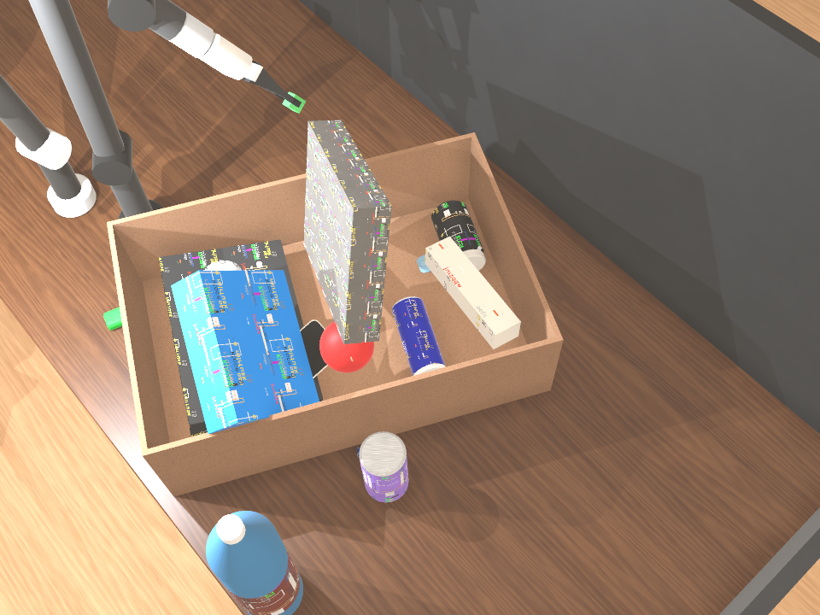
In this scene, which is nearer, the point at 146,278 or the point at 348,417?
the point at 348,417

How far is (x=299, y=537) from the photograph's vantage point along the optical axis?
1.341 m

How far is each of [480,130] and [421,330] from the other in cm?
42.0

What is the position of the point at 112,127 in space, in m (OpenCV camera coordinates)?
(-0.449, -0.271, 1.384)

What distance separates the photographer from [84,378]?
147.9cm

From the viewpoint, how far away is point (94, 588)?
218.3 cm

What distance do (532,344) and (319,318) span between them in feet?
1.290

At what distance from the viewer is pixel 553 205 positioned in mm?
1606

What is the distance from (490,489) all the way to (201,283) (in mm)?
521

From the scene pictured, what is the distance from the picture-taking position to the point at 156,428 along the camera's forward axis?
4.398 feet

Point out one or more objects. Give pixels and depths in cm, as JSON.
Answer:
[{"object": "can", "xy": [384, 466], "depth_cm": 126.4}, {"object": "box", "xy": [243, 345], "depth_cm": 125.9}]

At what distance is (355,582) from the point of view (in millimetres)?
1307

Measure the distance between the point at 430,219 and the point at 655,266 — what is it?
395 millimetres

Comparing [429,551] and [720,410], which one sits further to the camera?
[720,410]

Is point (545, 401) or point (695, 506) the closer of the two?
point (695, 506)

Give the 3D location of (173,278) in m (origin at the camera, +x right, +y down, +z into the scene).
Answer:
(-0.377, -0.046, 1.464)

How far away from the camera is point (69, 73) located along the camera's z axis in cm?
126.6

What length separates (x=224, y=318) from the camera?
4.093ft
